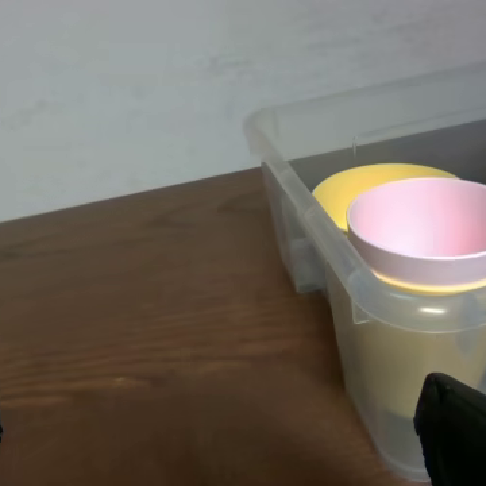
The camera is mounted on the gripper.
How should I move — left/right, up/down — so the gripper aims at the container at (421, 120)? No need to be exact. right: 19cm, up: 0cm
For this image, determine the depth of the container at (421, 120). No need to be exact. 38cm
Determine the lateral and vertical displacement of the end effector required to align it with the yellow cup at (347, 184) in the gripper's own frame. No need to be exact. right: 13cm, down: 5cm
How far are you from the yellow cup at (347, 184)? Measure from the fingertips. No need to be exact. 33cm
